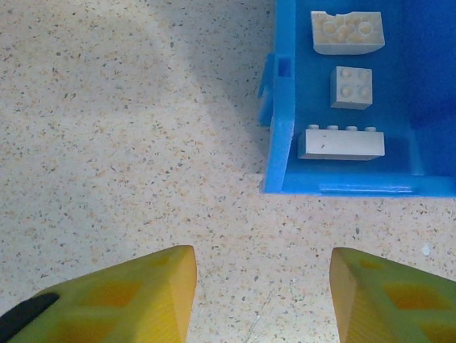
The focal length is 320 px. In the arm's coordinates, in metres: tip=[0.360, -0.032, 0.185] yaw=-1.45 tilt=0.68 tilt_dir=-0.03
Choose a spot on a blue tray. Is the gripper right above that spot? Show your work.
Blue tray: pixel (444, 108)
Where the gripper would land: (239, 230)
Error right in the image: about 0.157 m
Error up in the image: about 0.095 m
Image right, in the arm's axes = (cos(yaw), sin(yaw)) = (cos(-1.45), sin(-1.45)) = (0.121, -0.993)
Image up, in the arm's axes = (-sin(yaw), cos(yaw)) = (0.993, 0.121)
Move = error right * image right + error up * image up = 0.157 * (0.121, -0.993) + 0.095 * (0.993, 0.121) = (0.113, -0.144) m
New position = tip + move = (0.360, -0.032) + (0.113, -0.144) = (0.473, -0.176) m
Distance to move = sqrt(0.113^2 + (-0.144)^2) = 0.183 m
Lined up (within 0.02 m)? 0.183 >= 0.02, so no
